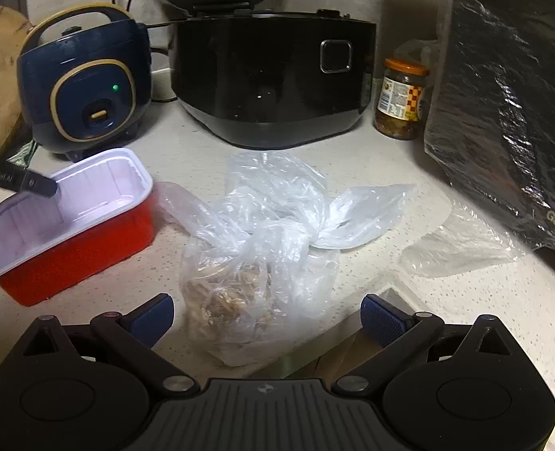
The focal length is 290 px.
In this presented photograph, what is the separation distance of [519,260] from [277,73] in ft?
1.081

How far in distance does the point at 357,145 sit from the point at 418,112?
4.47 inches

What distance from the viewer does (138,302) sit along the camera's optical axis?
0.663ft

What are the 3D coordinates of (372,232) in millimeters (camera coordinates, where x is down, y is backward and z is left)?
(6, -250, -83)

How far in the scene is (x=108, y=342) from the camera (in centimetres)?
6.7

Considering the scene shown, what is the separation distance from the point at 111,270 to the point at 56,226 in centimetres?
10.7

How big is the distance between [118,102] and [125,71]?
0.139ft

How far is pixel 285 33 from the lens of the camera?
0.267 m

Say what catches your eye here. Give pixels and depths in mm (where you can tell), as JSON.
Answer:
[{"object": "red tub", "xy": [75, 252], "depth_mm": 187}, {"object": "counter", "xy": [461, 315], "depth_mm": 195}, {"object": "blue rice cooker", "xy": [87, 84], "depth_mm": 282}, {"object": "big black cooker", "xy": [270, 73], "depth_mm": 293}, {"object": "tied clear bag", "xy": [258, 260]}, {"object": "orange lid", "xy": [407, 67], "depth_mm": 347}]

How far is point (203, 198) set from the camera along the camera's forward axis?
296 millimetres

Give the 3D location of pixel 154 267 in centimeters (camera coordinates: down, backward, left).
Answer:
(3.4, -22.8, 10.0)

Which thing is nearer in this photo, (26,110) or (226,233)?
(226,233)

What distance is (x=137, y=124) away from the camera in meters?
0.404

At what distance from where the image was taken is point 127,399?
0.046 m

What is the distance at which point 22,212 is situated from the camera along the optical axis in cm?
21.8

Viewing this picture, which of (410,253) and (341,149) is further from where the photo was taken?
(341,149)

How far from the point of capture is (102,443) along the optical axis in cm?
3.4

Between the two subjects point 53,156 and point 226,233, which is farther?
point 53,156
